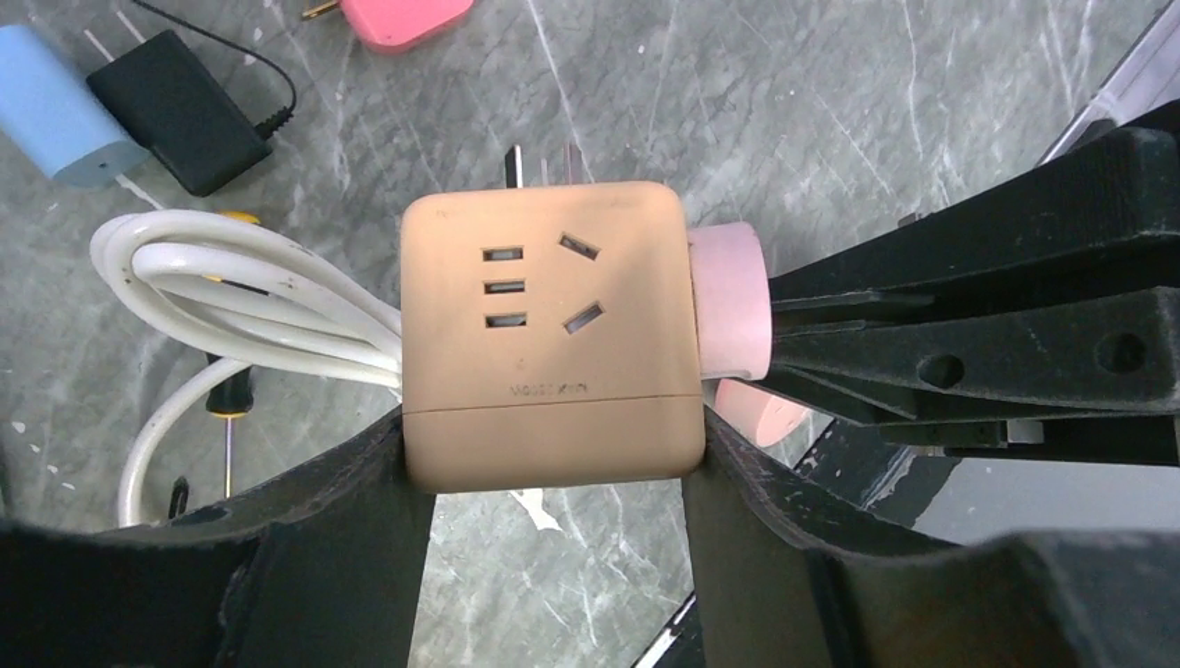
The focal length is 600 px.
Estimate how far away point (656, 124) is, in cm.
31.4
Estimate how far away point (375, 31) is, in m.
0.247
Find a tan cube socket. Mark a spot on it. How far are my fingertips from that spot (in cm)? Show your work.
Where the fingertips would meet: pixel (563, 408), depth: about 14.9 cm
Tan cube socket: pixel (550, 336), depth: about 11.0 cm
Forward = object depth - fingertip depth = 11.0 - 14.9 = -3.9 cm
Right of the fingertips: about -0.1 cm
Down from the fingertips: about -1.8 cm
Distance = sqrt(forward^2 + right^2 + down^2) = sqrt((-3.9)^2 + (-0.1)^2 + (-1.8)^2) = 4.3 cm
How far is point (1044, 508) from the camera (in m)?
0.484
